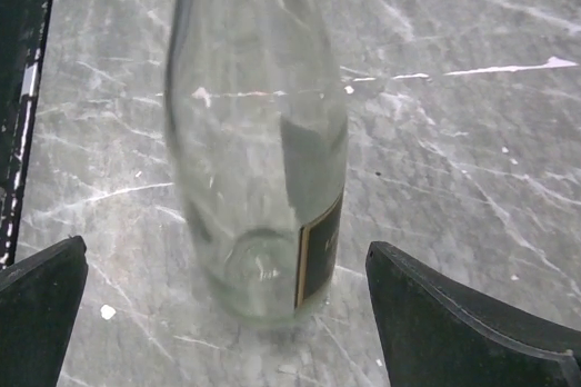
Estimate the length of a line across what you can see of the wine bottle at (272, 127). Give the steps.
Actual size ≈ 14.0 cm
Edge pixels: (166, 127), (347, 127)
Apparent size = 347 - 166 = 181 px
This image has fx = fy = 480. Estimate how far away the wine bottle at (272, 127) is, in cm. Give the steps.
Distance from the camera = focal length × actual size / apparent size = 480 × 14.0 / 181 = 37.1 cm
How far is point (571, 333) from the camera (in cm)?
7.9
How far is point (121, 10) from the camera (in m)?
0.428
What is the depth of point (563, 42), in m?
0.379
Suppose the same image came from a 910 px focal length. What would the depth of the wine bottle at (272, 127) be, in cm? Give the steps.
Distance from the camera = focal length × actual size / apparent size = 910 × 14.0 / 181 = 70.4 cm
